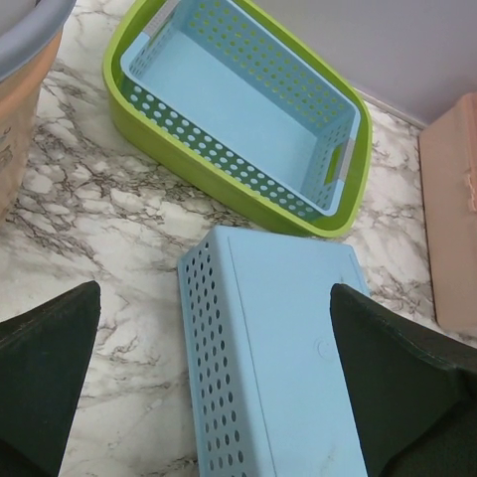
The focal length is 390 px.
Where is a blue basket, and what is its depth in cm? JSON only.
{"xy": [207, 72], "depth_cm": 55.5}
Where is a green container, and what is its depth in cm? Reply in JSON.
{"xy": [136, 128], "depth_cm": 41.4}
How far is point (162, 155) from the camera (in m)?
0.445
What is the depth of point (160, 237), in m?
0.452
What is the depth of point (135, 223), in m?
0.443
